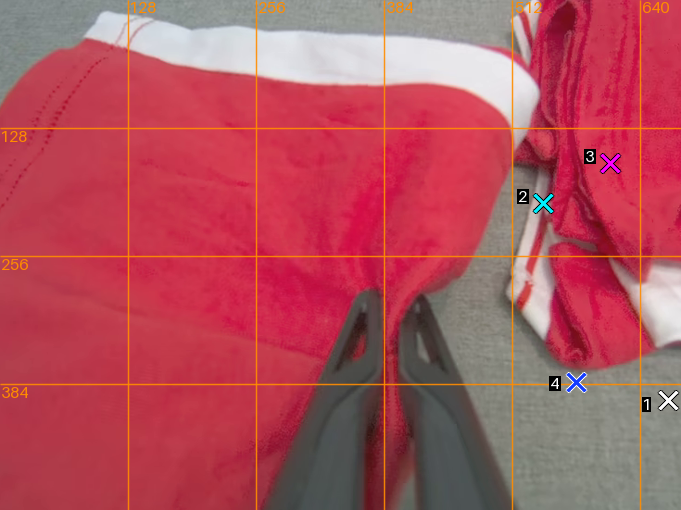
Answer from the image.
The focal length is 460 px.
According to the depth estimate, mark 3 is 14.5 cm from the camera.
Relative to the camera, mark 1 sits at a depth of 13.2 cm.
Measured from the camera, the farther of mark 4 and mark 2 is mark 2.
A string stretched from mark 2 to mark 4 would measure 6.6 cm.
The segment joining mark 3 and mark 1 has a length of 8.1 cm.
